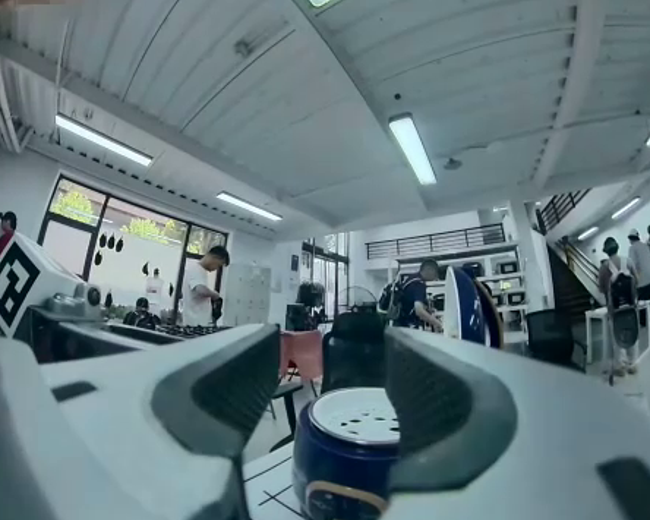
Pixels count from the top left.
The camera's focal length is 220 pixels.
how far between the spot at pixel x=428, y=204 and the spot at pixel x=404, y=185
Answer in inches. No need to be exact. 35 in
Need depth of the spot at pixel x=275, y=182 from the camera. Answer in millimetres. 2970 mm
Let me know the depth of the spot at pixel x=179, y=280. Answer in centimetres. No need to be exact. 373 cm
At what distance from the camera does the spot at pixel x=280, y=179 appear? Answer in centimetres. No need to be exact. 289 cm
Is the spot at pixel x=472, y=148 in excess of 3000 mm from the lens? nope
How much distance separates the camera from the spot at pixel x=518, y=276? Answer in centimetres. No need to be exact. 235 cm
